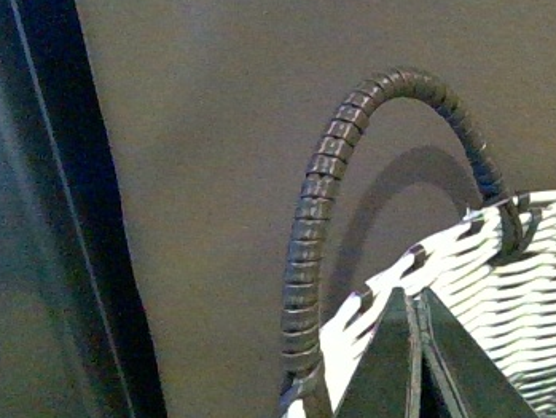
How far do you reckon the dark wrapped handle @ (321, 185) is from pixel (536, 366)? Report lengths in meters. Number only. 0.232
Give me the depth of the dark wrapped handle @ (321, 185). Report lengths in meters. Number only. 0.192
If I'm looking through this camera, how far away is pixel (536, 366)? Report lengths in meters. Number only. 0.354
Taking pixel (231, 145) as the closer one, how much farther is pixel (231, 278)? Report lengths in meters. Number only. 0.053
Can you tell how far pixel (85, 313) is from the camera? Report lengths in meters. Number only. 0.390
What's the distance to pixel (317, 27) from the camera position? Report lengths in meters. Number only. 0.279
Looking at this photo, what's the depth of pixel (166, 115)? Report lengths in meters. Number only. 0.316
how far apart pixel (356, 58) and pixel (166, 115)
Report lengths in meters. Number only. 0.098
